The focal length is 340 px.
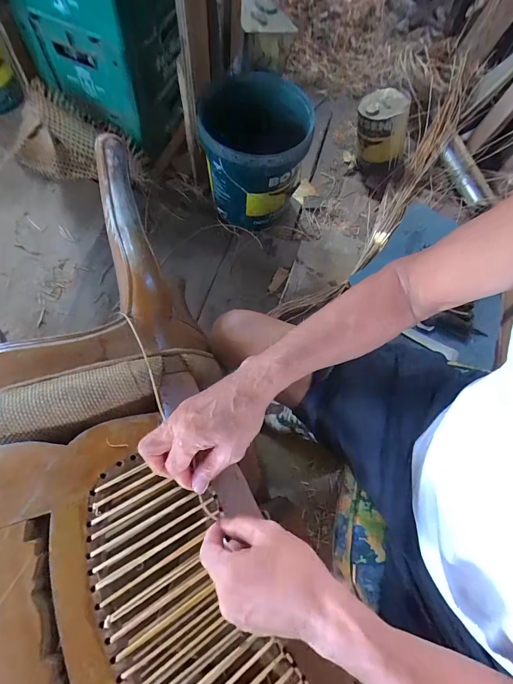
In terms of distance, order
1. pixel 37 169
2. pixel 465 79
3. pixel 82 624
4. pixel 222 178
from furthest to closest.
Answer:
1. pixel 465 79
2. pixel 37 169
3. pixel 222 178
4. pixel 82 624

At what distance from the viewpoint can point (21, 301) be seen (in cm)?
101.6

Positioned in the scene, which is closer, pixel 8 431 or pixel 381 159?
pixel 8 431

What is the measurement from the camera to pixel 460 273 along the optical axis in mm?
322

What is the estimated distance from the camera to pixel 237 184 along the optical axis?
0.930 metres

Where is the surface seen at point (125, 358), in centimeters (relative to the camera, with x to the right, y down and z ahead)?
(-16.7, 2.0, 43.8)

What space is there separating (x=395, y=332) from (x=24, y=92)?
130.3 centimetres

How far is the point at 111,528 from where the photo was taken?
0.350 m

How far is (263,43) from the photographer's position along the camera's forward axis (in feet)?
3.813

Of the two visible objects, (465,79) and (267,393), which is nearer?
(267,393)

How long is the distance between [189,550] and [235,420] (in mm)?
148

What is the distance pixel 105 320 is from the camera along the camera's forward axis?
40.26 inches

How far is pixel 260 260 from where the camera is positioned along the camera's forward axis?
3.449 ft

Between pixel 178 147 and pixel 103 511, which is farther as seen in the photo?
pixel 178 147

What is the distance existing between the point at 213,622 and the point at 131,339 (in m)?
0.324

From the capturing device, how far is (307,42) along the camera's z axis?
1509 mm

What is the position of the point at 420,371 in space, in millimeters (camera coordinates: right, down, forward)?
(230, 41, 484)

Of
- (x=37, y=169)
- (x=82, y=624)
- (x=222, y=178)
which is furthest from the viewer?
(x=37, y=169)

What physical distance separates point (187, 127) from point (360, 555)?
118.2cm

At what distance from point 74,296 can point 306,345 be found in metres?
0.889

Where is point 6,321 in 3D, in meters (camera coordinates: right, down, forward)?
(-0.731, -0.061, 1.009)

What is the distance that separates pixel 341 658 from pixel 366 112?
4.291 feet

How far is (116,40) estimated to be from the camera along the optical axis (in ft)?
2.774
